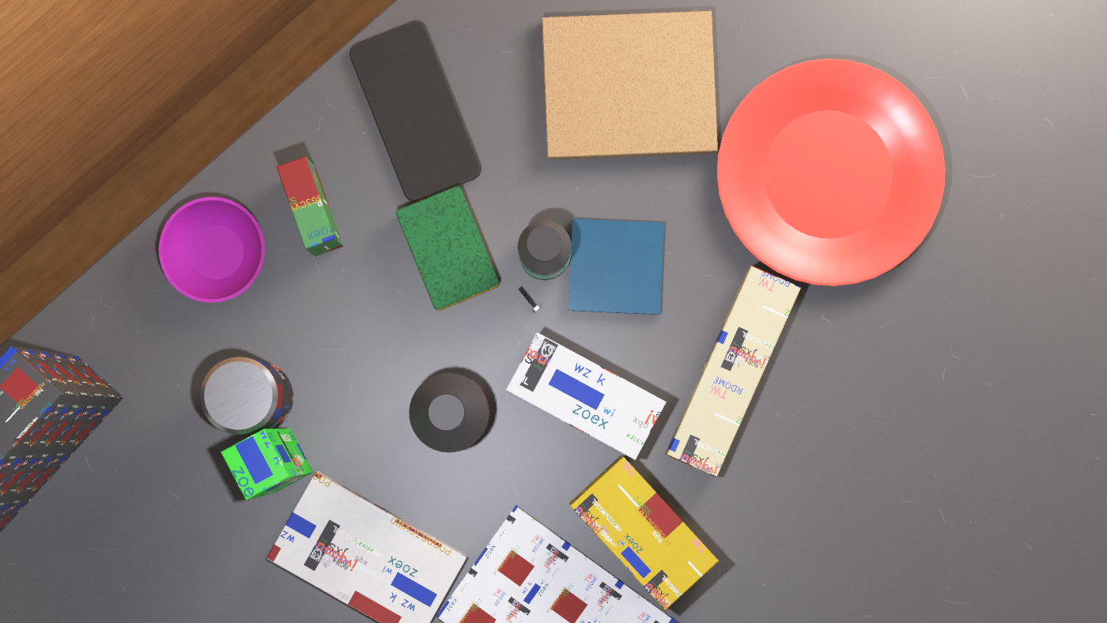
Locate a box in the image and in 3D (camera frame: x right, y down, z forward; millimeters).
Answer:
[643,532], at (78, 191, 1870)

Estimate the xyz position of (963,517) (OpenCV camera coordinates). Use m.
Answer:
(0.370, 0.186, 1.951)

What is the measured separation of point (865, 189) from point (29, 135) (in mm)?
876

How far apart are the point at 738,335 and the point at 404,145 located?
0.348m

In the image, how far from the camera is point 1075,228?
6.447 feet

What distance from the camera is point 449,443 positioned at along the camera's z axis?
6.047 feet

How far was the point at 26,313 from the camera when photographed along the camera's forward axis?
8.660 ft

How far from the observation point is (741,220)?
6.384 feet

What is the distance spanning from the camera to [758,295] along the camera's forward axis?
1.923 meters

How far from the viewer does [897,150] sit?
6.435 ft

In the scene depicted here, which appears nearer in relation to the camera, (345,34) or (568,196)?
(568,196)

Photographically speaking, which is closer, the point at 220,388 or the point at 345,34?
the point at 220,388

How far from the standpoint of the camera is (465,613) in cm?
191.6

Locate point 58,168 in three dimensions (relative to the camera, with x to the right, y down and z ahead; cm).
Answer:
(-55.7, -16.1, 243.1)

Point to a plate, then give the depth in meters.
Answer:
(831,171), 1.963 meters

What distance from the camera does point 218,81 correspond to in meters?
2.640

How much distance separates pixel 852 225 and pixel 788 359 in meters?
0.135

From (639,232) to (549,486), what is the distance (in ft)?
0.799
